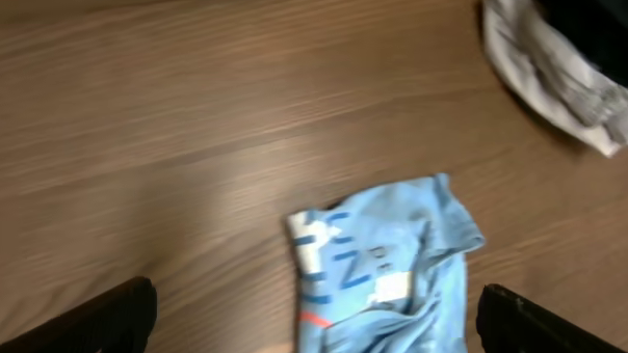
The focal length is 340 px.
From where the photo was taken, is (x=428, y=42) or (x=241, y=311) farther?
(x=428, y=42)

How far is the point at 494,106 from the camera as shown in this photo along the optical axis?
1.492ft

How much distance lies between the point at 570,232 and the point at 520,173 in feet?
0.379

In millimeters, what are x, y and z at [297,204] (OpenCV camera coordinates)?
(-17, 30, 367)

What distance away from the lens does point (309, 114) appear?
0.383 meters

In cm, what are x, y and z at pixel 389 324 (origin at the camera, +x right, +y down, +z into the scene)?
(7.5, 14.8, 33.5)

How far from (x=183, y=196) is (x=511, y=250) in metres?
0.407

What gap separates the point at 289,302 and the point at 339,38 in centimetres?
30.7

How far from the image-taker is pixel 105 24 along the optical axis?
336 millimetres

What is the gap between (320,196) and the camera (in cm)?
37.5

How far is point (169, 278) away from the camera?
32.6 cm

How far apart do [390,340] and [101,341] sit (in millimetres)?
309

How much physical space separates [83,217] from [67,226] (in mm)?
15

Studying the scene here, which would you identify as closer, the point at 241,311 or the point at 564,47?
the point at 241,311

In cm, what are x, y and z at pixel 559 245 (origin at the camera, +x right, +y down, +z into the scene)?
(34.1, 9.6, 45.8)

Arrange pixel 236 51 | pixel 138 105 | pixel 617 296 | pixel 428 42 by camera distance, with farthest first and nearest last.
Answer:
pixel 617 296, pixel 428 42, pixel 236 51, pixel 138 105

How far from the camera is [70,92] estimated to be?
32.1 centimetres

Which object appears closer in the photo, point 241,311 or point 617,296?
point 241,311

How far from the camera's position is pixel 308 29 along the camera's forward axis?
1.293 ft

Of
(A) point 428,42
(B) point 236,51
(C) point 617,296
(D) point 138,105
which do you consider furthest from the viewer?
(C) point 617,296

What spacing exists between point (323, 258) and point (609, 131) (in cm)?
41.0

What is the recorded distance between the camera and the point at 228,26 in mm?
369

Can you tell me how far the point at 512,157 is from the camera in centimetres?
45.3
